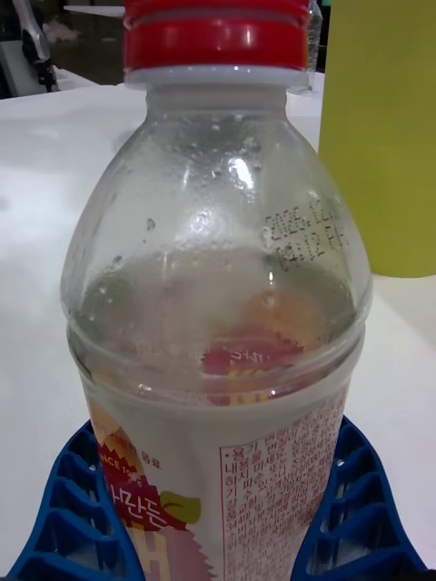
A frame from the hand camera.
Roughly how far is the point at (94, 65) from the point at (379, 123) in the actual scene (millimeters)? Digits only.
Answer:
4864
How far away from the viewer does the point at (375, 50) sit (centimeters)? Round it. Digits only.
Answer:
24
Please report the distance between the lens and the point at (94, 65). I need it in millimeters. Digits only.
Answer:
4126
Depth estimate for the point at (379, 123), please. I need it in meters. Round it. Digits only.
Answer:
0.27
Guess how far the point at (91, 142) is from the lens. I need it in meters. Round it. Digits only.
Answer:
0.63
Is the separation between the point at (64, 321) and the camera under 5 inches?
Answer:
No
